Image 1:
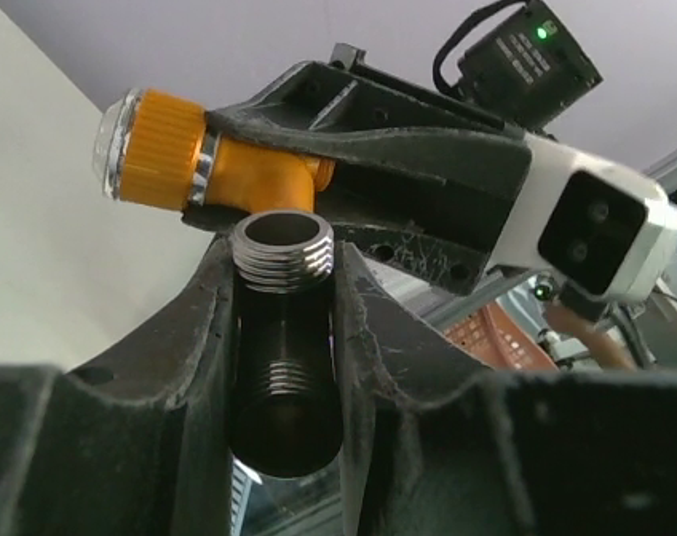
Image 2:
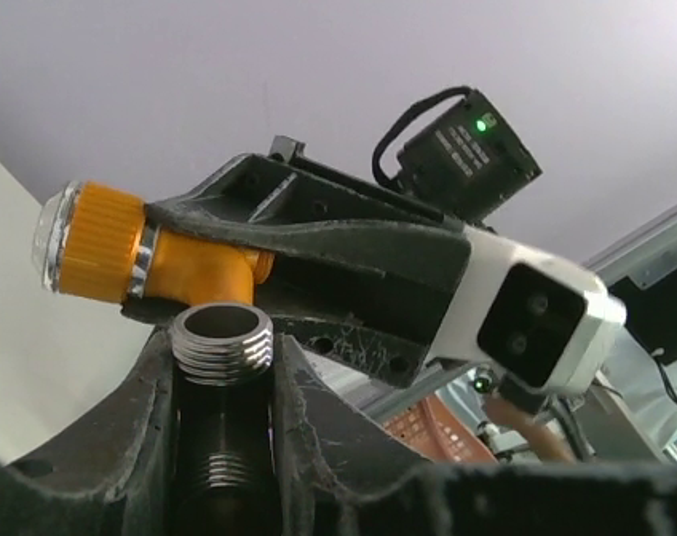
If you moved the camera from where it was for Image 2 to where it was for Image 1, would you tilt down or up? Down.
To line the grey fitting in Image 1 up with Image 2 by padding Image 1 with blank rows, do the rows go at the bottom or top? Top.
